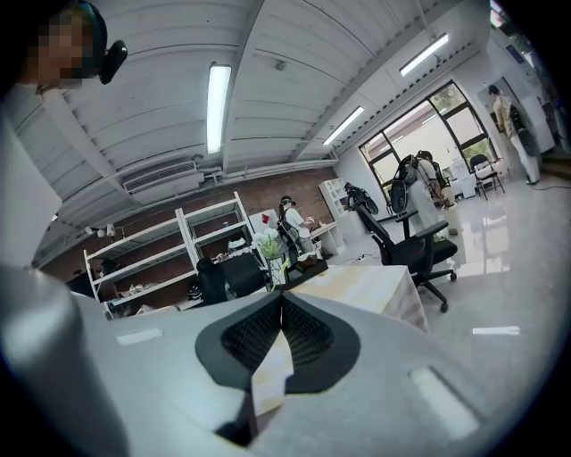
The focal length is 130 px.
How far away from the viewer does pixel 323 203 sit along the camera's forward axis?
3898mm

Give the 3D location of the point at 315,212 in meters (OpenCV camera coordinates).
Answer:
(0.894, -0.368, 3.690)

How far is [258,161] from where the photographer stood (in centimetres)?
313.5

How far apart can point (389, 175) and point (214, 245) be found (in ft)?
16.481

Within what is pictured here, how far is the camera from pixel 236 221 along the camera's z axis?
2.747 m

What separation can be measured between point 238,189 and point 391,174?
14.270 ft

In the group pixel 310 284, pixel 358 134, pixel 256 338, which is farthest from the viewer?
pixel 358 134

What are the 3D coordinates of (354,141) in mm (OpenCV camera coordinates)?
(2196, -2608, 3471)

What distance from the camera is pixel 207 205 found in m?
2.588

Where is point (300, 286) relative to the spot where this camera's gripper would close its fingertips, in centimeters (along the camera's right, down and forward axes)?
(8.0, 20.9, 44.9)

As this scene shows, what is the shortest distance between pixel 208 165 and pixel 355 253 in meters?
3.589

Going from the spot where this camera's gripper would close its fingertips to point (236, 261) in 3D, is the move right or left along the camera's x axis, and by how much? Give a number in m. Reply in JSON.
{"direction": "left", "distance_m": 0.617}

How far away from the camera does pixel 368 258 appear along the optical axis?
7.160ft

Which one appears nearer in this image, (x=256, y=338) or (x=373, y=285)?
(x=256, y=338)

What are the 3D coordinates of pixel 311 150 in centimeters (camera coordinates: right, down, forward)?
(83.2, -221.4, 359.7)

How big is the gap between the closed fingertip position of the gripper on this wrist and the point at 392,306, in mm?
335

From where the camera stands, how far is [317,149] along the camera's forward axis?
3.630m

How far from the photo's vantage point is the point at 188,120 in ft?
4.339

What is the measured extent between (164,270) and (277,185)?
3149 mm

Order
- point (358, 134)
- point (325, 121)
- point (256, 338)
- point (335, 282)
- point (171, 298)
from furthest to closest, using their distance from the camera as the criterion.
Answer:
point (358, 134), point (325, 121), point (171, 298), point (335, 282), point (256, 338)

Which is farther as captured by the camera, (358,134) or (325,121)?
(358,134)

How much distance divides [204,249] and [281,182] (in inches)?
96.41

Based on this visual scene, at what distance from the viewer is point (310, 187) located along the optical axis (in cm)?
386.0

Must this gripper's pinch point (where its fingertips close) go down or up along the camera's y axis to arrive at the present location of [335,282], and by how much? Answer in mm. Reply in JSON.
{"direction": "down", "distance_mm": 154}

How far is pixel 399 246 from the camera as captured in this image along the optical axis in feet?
3.401

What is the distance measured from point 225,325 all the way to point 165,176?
267.2cm

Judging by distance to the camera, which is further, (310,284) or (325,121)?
(325,121)
